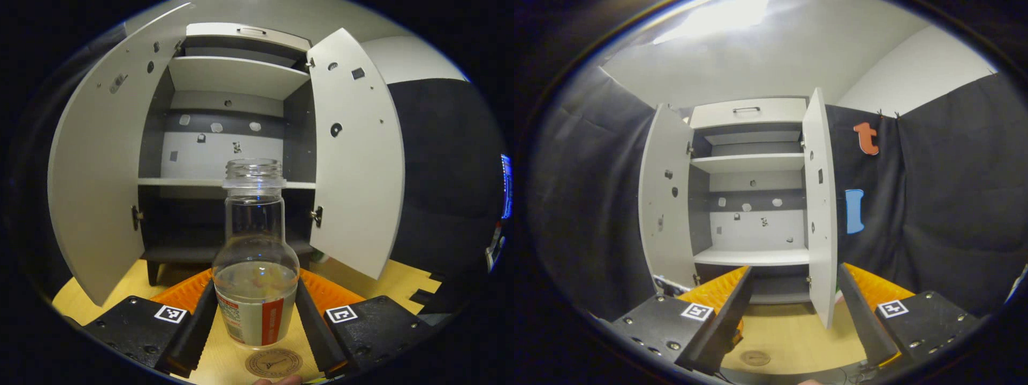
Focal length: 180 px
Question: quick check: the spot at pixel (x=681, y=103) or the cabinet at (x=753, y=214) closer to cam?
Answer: The cabinet at (x=753, y=214)

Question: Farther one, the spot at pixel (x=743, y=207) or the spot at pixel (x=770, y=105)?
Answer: The spot at pixel (x=743, y=207)

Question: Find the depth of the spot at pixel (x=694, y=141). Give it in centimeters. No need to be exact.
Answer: 67 cm

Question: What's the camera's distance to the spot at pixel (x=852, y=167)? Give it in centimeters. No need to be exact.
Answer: 100 cm

